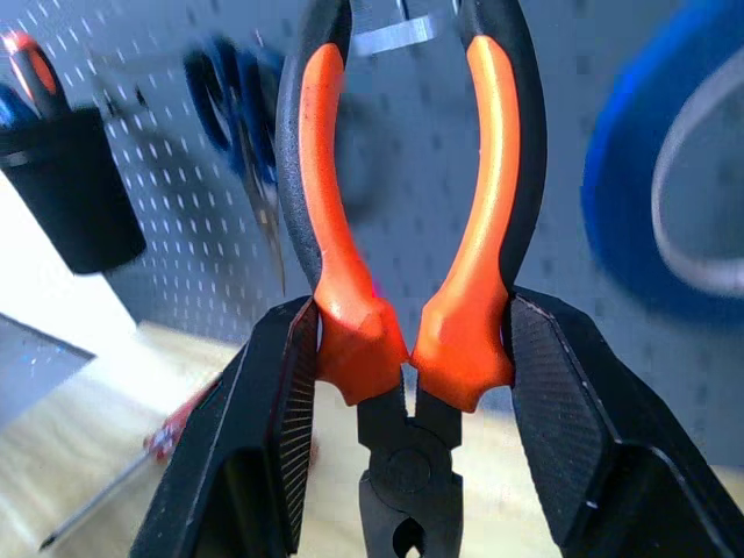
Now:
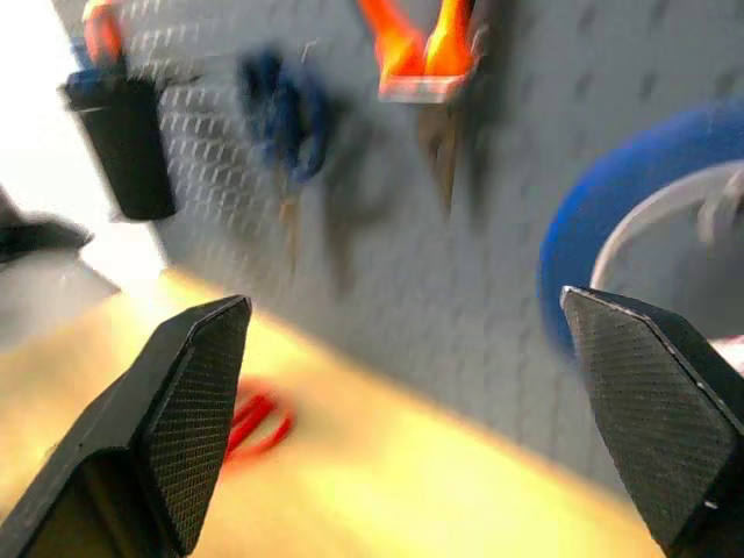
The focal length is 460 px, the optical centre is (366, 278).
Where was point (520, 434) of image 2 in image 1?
hidden
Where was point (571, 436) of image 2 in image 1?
hidden
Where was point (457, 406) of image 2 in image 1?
hidden
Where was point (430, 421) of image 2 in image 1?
hidden
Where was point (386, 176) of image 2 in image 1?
[362, 155]
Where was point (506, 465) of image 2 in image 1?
hidden
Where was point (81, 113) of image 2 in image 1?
[25, 153]
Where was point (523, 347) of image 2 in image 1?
hidden
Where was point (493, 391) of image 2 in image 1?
hidden
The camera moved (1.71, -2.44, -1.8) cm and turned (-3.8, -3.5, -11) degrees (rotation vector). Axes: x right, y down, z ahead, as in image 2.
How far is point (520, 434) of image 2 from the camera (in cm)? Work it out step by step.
Match in image 1: hidden, so can't triangulate
Depth ≈ 32.2 cm
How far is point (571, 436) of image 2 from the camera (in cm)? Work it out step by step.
Match in image 1: hidden, so can't triangulate
Depth ≈ 29.1 cm
